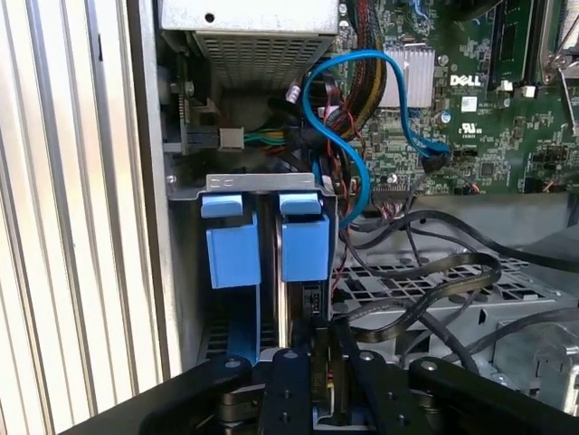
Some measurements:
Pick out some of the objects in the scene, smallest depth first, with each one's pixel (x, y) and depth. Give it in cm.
- silver heat sink: [249, 43]; 13.9 cm
- black cable: [564, 314]; 20.5 cm
- black cable: [345, 164]; 21.5 cm
- black cable: [286, 156]; 23.5 cm
- silver heat sink: [416, 63]; 27.2 cm
- black cable: [376, 224]; 29.8 cm
- black cable: [419, 181]; 29.9 cm
- ribbed metal panel: [79, 339]; 29.9 cm
- green motherboard: [506, 140]; 30.4 cm

